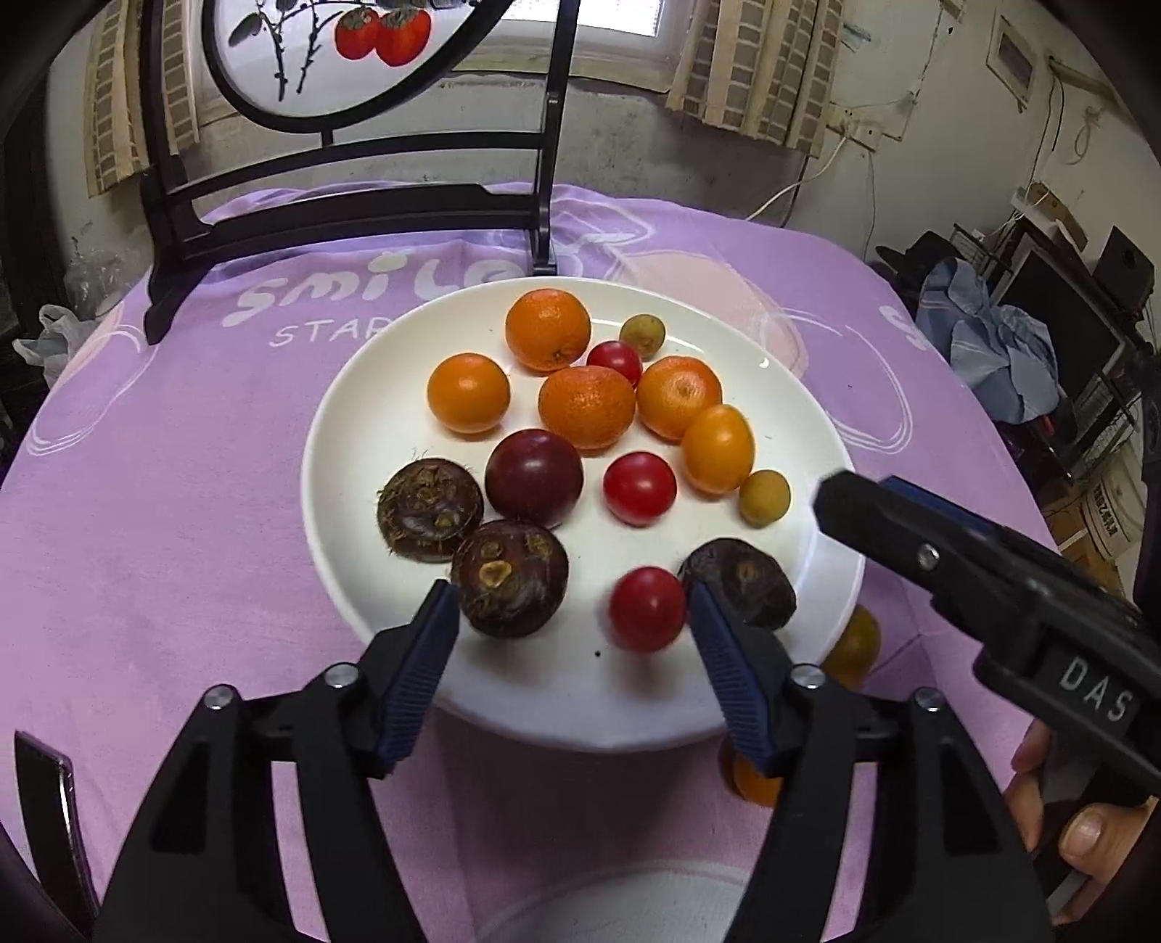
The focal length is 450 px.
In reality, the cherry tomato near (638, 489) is 3.0 centimeters wide.
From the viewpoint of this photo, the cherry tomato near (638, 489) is 17.6 centimeters away.
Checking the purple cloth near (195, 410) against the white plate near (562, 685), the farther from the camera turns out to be the purple cloth.
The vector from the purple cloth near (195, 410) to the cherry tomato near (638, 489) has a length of 26.1 centimeters.
